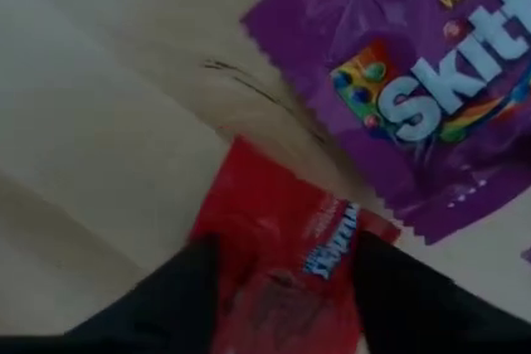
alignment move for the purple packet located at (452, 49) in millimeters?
right by 34 mm, up by 51 mm
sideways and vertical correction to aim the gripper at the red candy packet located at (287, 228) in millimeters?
right by 2 mm, up by 7 mm
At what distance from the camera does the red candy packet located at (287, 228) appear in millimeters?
105 mm
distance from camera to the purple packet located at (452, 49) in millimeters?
85 mm
